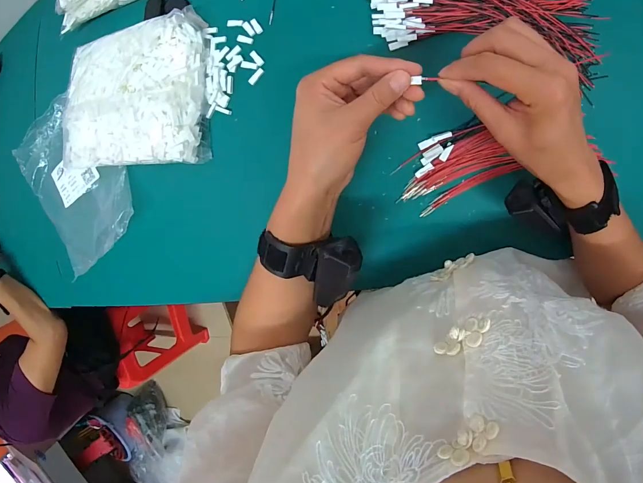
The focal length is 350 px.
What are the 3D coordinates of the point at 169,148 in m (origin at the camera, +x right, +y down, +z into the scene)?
(-0.166, -0.096, 0.345)

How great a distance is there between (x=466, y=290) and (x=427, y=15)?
25.9 centimetres

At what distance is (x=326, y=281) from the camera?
0.976 ft

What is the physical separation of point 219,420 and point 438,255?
266mm

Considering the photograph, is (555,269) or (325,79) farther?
(555,269)

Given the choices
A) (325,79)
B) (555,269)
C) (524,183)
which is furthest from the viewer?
(555,269)

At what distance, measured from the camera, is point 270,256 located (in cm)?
29.7

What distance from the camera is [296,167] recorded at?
259 millimetres

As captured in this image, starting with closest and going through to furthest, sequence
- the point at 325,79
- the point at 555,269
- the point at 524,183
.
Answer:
1. the point at 325,79
2. the point at 524,183
3. the point at 555,269

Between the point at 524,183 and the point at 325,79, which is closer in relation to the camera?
the point at 325,79

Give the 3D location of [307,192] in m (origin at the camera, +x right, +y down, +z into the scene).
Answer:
(-0.011, -0.036, 0.260)

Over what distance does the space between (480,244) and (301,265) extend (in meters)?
0.18

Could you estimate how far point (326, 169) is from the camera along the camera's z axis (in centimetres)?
25.2

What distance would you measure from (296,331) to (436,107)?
26.0 centimetres

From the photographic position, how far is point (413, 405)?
20.3 centimetres

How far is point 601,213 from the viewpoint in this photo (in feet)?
0.69

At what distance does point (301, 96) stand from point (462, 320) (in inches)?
7.80

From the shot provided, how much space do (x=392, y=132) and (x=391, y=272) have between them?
0.15 metres

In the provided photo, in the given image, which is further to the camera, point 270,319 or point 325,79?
point 270,319

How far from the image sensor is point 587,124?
278 millimetres

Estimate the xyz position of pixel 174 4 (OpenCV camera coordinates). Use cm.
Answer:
(-19.9, -28.7, 34.1)

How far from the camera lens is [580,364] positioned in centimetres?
16.5

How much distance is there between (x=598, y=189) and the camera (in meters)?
0.20
